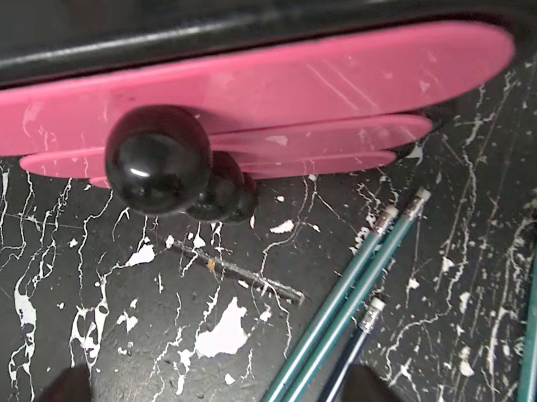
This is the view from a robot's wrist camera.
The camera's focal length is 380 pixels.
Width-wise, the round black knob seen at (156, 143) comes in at 2.8 cm.
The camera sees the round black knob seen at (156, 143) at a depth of 9.7 cm.
